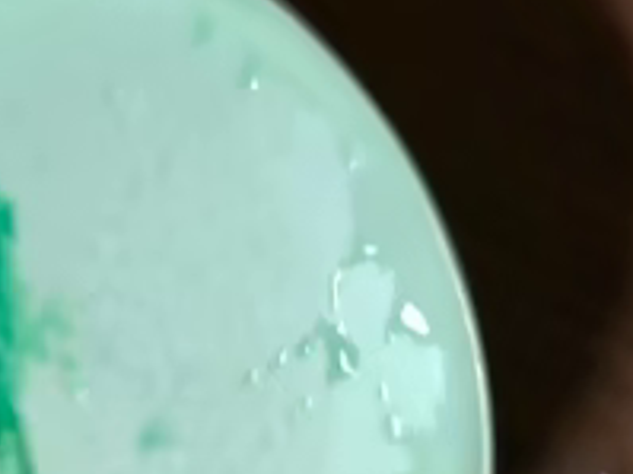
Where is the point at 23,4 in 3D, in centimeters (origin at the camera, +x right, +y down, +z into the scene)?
(-5.8, -4.8, 22.4)

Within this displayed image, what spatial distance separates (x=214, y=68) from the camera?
20.9cm

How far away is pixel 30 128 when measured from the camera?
23.2 cm

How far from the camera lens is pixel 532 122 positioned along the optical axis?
22.1 centimetres

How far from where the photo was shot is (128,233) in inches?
9.09

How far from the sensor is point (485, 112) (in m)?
0.224

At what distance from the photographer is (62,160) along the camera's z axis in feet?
0.760

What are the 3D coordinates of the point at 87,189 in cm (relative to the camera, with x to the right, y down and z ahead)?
(-4.7, -1.0, 23.2)

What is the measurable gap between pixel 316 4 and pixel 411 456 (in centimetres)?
10.3

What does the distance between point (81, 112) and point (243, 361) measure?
6.2 centimetres

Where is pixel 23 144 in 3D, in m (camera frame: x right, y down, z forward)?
(-0.061, -0.020, 0.234)

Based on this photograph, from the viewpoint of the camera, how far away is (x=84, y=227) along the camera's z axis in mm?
235

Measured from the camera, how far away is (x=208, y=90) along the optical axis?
0.211m

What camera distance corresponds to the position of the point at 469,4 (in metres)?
0.225

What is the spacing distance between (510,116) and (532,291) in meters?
0.039
